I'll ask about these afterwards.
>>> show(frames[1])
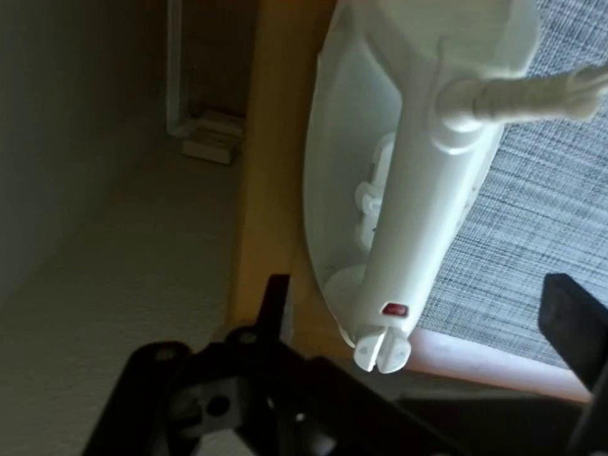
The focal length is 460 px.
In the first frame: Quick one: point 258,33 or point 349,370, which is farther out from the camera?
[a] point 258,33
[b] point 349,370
b
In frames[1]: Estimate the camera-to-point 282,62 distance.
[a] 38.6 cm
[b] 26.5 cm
b
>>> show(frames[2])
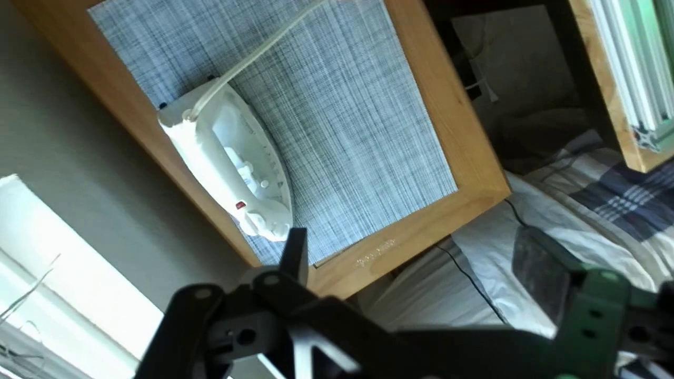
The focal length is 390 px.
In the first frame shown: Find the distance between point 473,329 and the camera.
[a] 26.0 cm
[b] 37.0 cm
b
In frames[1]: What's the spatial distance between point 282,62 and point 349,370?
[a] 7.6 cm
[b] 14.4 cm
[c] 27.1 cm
c
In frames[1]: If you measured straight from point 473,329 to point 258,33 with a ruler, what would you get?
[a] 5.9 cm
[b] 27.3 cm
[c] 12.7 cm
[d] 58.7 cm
b
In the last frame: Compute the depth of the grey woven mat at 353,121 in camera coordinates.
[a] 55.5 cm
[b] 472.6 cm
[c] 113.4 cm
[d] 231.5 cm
a
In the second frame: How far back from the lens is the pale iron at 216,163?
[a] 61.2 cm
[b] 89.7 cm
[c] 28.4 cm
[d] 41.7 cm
d
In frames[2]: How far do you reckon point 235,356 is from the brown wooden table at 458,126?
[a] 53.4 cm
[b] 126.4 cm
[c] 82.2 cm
a
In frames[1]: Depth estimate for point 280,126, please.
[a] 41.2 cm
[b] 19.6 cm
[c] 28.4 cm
c
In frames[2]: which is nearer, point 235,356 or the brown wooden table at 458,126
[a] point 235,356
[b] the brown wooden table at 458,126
a
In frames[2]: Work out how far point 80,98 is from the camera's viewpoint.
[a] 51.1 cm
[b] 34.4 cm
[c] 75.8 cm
a
